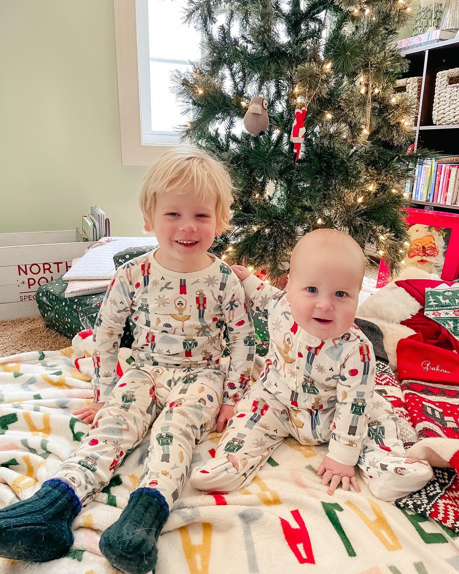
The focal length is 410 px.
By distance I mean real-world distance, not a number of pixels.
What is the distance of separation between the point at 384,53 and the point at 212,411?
4.08 feet

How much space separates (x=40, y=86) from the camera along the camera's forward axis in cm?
197

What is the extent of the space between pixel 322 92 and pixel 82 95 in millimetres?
1346

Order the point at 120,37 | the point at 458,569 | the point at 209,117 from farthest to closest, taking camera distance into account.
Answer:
1. the point at 120,37
2. the point at 209,117
3. the point at 458,569

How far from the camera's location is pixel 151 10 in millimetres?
2172

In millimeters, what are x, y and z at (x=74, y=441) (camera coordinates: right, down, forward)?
(-347, 347, 911)

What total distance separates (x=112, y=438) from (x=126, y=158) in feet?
5.64

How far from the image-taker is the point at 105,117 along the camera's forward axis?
6.98 ft

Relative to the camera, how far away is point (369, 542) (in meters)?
0.69

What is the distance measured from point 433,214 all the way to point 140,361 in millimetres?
1785

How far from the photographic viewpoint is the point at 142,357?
1042 mm

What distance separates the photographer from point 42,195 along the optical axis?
2.10m

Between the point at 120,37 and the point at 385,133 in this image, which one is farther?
the point at 120,37

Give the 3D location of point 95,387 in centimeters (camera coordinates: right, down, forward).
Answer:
(-33, 25, 101)

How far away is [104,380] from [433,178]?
7.03 feet

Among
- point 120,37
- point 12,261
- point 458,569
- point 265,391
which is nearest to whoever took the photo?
point 458,569

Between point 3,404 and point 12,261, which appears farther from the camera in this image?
point 12,261

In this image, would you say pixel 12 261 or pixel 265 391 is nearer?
pixel 265 391

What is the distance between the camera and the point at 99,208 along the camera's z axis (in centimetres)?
217

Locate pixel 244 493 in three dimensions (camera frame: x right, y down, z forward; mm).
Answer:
(29, 401, 788)

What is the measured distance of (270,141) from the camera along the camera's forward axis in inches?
54.3

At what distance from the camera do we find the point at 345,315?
764mm

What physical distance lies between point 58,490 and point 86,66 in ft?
6.64
